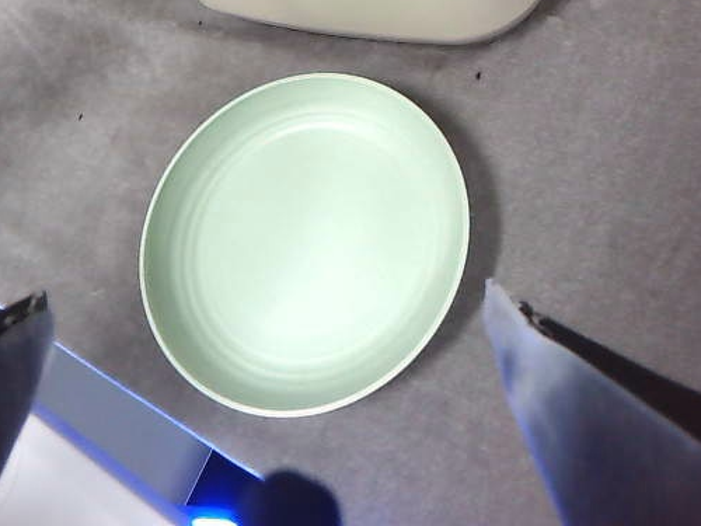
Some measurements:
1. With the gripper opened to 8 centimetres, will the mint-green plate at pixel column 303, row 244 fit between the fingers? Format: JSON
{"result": false}
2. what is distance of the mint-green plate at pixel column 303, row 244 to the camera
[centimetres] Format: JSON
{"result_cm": 37.6}
